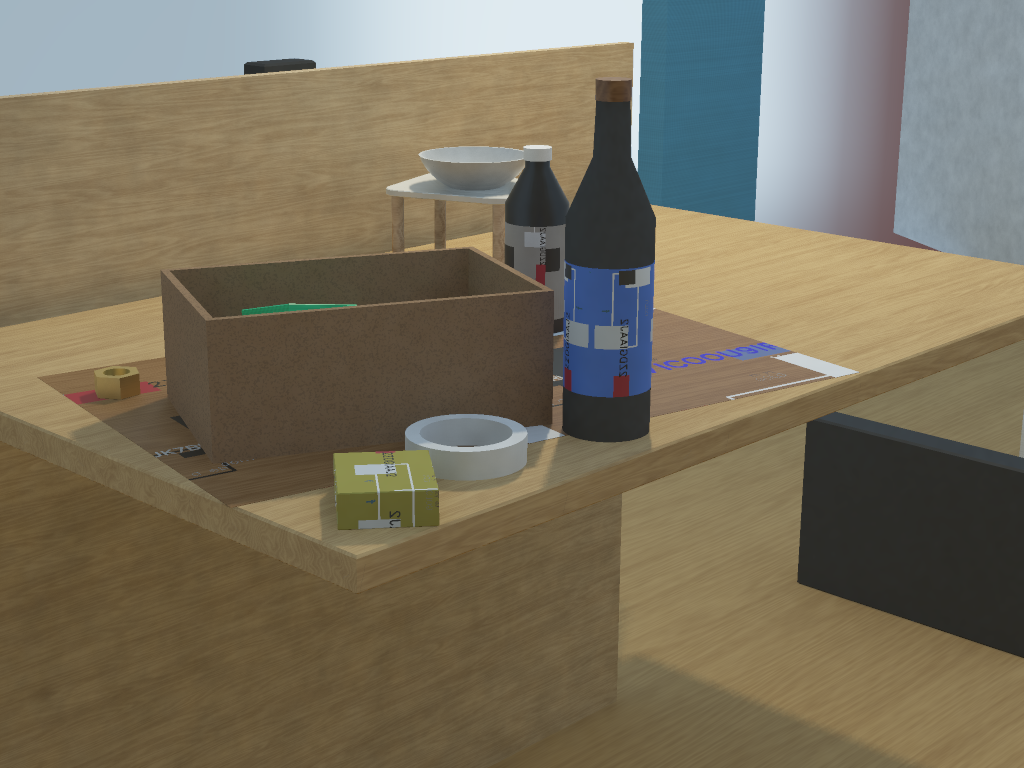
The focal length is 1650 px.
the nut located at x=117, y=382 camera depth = 151 centimeters.
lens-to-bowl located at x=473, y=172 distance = 196 centimeters.
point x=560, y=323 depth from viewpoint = 175 centimeters.
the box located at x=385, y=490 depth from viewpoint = 120 centimeters.
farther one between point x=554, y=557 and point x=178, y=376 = Point x=554, y=557.
